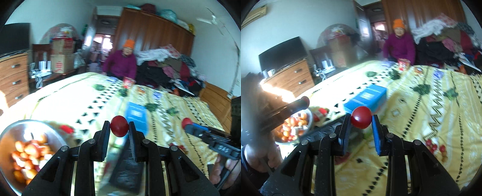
Question: Range to the yellow patterned bedspread at (173, 102)?
Answer: The camera is separated from the yellow patterned bedspread at (173, 102) by 41.3 inches.

Question: Let me know the depth of the surface at (69, 32).
Answer: From the lens, the surface at (69, 32) is about 46.8 inches away.

Question: How far does the camera sit from the surface at (168, 39)?
Answer: The picture puts the surface at (168, 39) at a depth of 62.1 inches.

Question: What's the camera's distance to the surface at (79, 165)?
Answer: From the viewpoint of this photo, the surface at (79, 165) is 1.9 inches away.

